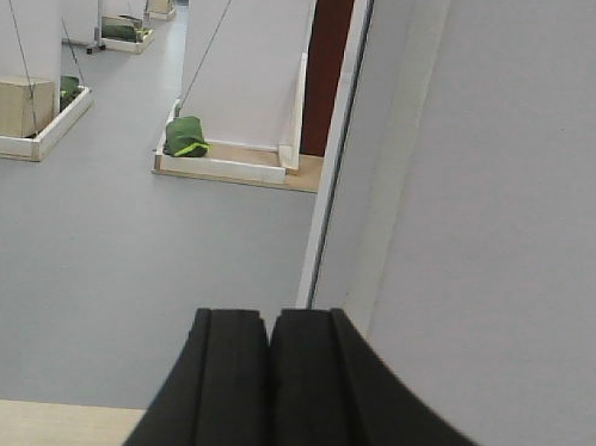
Between the spot at pixel [97, 416] and the grey floor @ [68, 240], the nearer to the camera turns out to be the spot at pixel [97, 416].
